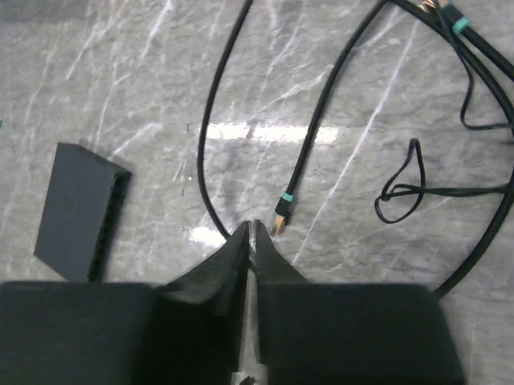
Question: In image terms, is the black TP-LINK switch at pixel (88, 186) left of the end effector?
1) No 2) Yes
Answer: 2) Yes

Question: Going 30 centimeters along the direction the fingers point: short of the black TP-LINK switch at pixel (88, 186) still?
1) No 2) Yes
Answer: 1) No

